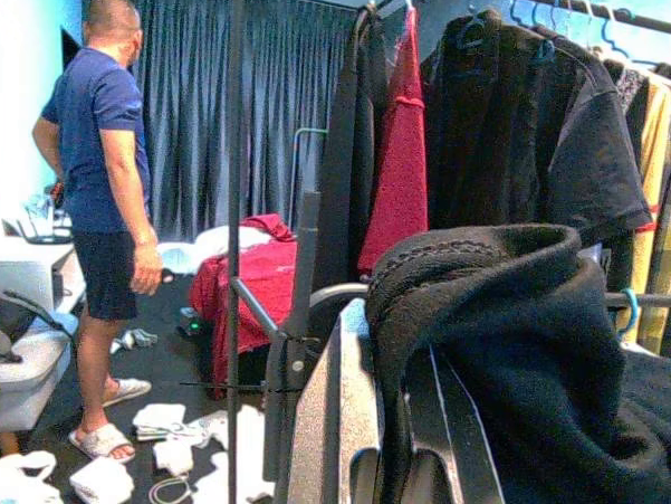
the spot at pixel (482,298) / the dark cloth at (519,354) distance ... 14 mm
camera-to-dark cloth at (519,354) distance ... 83 mm
lens-to-spot at pixel (467,243) distance ... 95 mm
